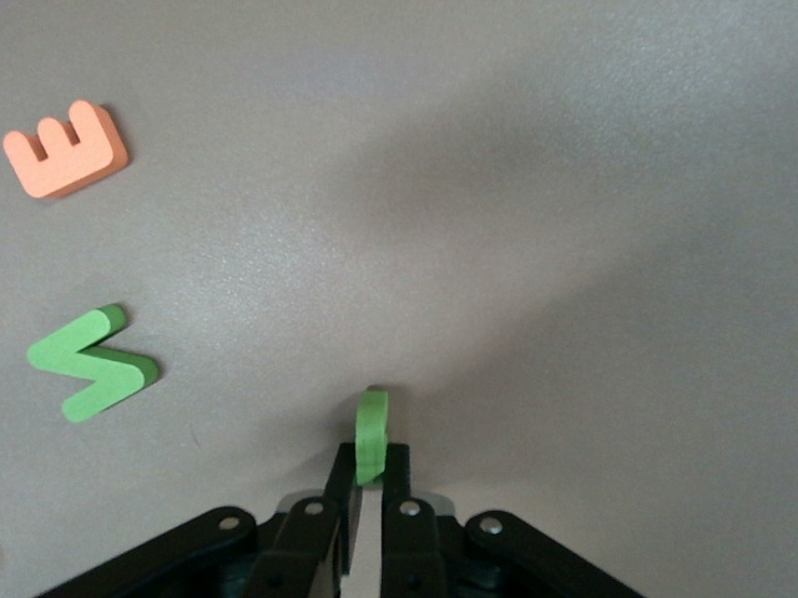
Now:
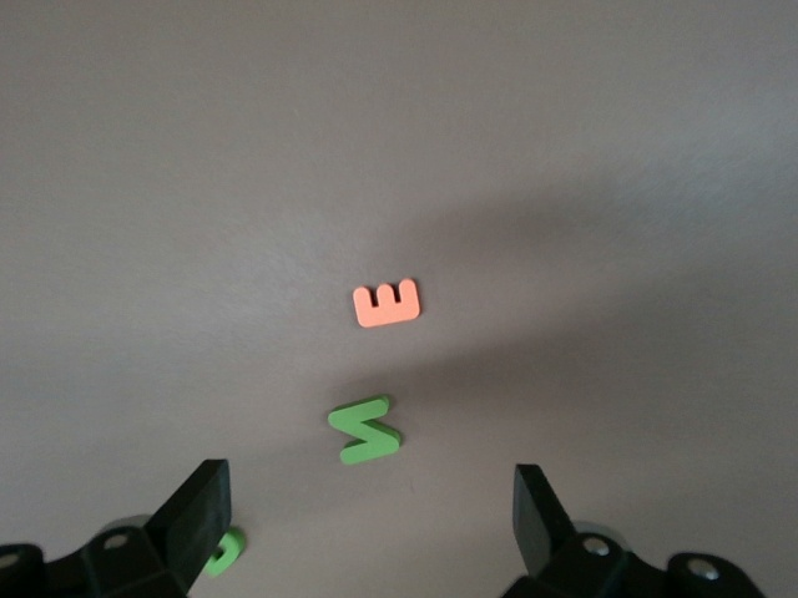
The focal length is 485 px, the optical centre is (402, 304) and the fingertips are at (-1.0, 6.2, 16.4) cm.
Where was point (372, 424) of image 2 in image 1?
[98, 352]
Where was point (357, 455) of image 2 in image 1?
[87, 405]
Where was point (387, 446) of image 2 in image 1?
[128, 382]
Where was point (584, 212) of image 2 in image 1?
out of view
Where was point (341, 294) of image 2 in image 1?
out of view
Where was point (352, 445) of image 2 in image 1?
[75, 391]
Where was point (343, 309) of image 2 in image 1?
[3, 177]
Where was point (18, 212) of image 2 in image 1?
out of view
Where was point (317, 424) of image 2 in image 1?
[12, 367]
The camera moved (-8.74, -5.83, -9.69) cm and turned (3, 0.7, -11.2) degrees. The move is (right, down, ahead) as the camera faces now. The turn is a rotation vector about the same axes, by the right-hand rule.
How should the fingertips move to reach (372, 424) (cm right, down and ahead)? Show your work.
Match in image 1: (98, 352)
Lens distortion: small
Without the rotation = (98, 352) rotated by (-3, -0.7, 11.2) degrees = (83, 317)
Disparity in x = 83 - 372 = -289 px
Pixels from centre = 83 - 402 = -319 px
Depth = (focal length × move right - pixels from centre × move ahead) / disparity = (485 × (-8.74) - (-319) × (-9.69)) / (-289) = (-4238.9 - 3091.11) / (-289) = -7330.01 / (-289) = 25.4 cm
Right of the camera = (x - centre x) × depth / focal length = (372 - 402) × 25.4 / 485 = -1.6 cm
Down from the camera = (y - centre y) × depth / focal length = (424 - 304) × 25.4 / 485 = 6.3 cm
From the fingertips = (right, down, depth) - fingertips = (-1.6, 6.3, 25.4) - (-1.0, 6.2, 16.4) = (-0.6, 0.1, 9.0) cm
Would closing now pinch that exact spot? no
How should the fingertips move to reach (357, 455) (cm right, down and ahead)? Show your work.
Match in image 1: (87, 405)
Lens distortion: small
Without the rotation = (87, 405) rotated by (-3, -0.7, 11.2) degrees = (59, 367)
Disparity in x = 59 - 357 = -298 px
Pixels from centre = 59 - 402 = -343 px
Depth = (focal length × move right - pixels from centre × move ahead) / disparity = (485 × (-8.74) - (-343) × (-9.69)) / (-298) = (-4238.9 - 3323.67) / (-298) = -7562.57 / (-298) = 25.4 cm
Right of the camera = (x - centre x) × depth / focal length = (357 - 402) × 25.4 / 485 = -2.4 cm
Down from the camera = (y - centre y) × depth / focal length = (455 - 304) × 25.4 / 485 = 7.9 cm
From the fingertips = (right, down, depth) - fingertips = (-2.4, 7.9, 25.4) - (-1.0, 6.2, 16.4) = (-1.4, 1.7, 9.0) cm
Would closing now pinch that exact spot? no
